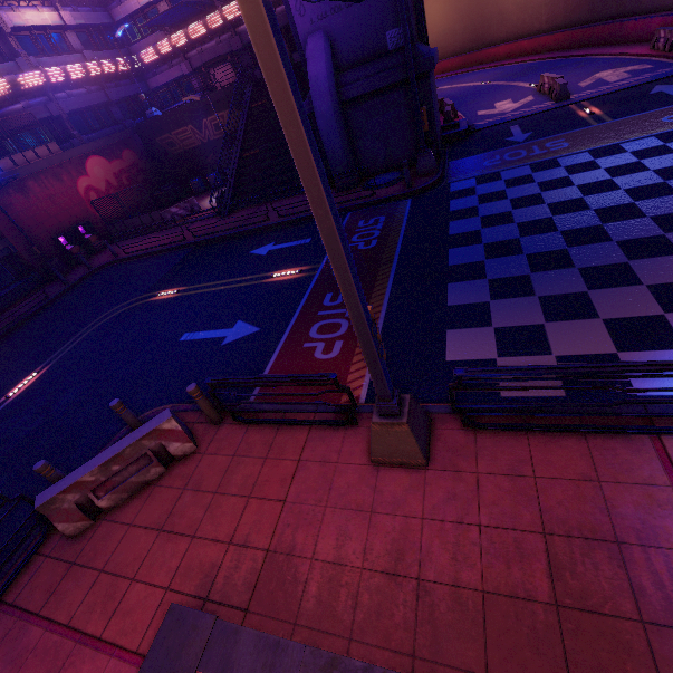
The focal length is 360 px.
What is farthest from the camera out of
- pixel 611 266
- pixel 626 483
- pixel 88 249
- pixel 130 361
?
pixel 88 249

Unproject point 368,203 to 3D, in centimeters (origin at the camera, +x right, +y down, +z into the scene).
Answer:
(137, -566, 1508)

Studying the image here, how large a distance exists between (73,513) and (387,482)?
5.45 metres

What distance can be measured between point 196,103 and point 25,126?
1090 cm

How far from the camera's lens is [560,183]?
11298 mm

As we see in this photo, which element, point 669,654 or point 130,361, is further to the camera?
point 130,361

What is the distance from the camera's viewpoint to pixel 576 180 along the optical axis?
11.1m

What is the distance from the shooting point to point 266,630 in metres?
4.37

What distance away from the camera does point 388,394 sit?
195 inches

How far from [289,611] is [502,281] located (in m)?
7.57

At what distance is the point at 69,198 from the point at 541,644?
1210 inches

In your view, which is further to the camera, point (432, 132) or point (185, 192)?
point (185, 192)

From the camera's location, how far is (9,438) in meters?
9.81

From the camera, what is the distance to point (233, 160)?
22.1 m

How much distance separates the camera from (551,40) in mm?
29159

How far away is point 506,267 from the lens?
8.81 meters

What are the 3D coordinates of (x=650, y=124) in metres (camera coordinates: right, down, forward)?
(11.07, -7.50, 12.65)

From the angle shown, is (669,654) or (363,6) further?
(363,6)

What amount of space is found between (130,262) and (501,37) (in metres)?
39.6

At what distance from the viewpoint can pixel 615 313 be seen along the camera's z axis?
6.69 m

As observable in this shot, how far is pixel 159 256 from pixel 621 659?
2148 cm

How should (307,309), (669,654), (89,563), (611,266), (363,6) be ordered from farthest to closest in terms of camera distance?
(363,6) > (307,309) > (611,266) > (89,563) > (669,654)

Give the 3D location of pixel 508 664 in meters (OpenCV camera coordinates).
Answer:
(1.66, 3.17, 3.56)
